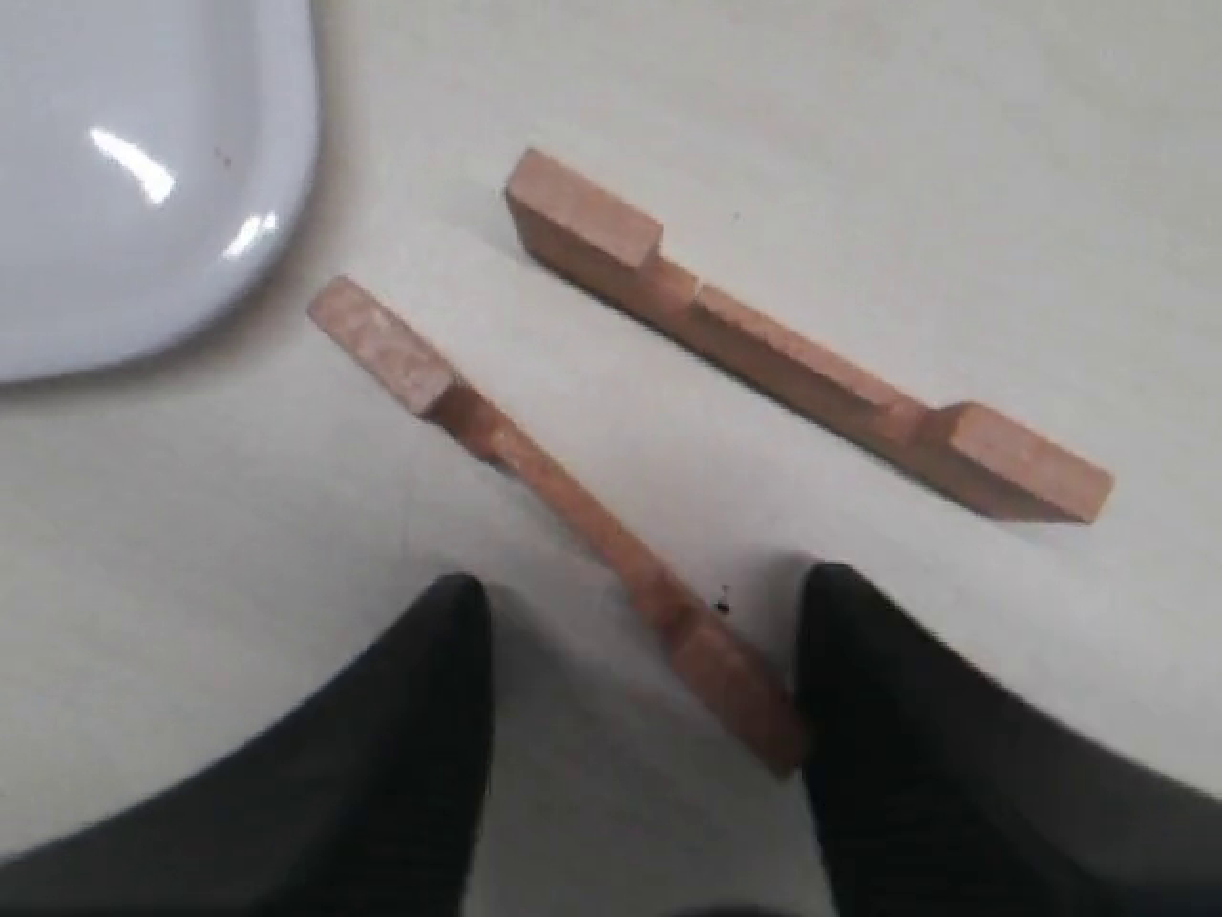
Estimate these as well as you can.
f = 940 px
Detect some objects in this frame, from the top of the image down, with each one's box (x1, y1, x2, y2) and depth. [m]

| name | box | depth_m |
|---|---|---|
| white plate | [0, 0, 319, 380] | 0.132 |
| brown wooden block | [506, 151, 1113, 522] | 0.104 |
| brown wooden block | [309, 277, 810, 776] | 0.114 |

